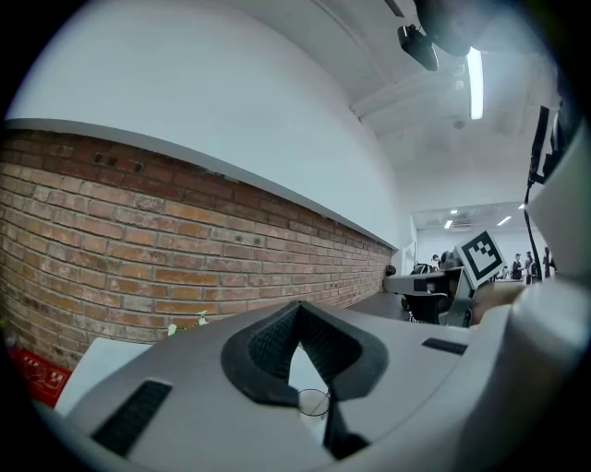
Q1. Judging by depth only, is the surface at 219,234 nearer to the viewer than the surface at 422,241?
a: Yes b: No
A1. a

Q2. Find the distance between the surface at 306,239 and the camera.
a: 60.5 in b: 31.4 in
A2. b

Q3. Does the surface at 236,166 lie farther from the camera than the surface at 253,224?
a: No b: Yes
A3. a

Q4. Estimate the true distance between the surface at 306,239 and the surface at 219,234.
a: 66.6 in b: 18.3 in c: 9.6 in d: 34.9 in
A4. b

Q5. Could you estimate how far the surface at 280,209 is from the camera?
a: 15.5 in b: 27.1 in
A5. b

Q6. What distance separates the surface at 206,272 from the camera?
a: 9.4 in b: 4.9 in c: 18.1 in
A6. c

